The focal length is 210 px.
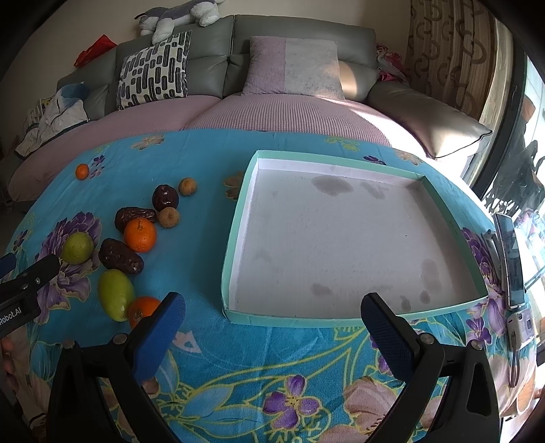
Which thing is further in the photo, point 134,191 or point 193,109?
point 193,109

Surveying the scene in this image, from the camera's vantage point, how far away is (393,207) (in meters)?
0.27

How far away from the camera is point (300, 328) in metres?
0.16

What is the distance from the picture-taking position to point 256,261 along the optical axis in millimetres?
200

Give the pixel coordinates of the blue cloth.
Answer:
(204, 164)

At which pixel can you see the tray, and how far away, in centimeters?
(238, 218), 20.3 centimeters

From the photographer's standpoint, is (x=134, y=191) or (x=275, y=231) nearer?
(x=275, y=231)

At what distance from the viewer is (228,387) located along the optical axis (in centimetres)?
12.4

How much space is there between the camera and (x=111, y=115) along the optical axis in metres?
0.64

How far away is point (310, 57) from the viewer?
614mm

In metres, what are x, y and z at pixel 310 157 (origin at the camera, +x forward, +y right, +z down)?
(0.289, 0.057, -0.113)

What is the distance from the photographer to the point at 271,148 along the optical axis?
35.9cm

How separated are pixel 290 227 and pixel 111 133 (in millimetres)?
704

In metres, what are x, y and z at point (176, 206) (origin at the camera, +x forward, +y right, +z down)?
(0.242, -0.119, -0.035)

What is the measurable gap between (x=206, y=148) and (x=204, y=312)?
306mm

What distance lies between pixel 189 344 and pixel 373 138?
583 mm

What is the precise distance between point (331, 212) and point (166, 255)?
199mm

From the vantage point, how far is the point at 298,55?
0.61 metres

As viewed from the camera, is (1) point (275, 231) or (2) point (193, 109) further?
(2) point (193, 109)
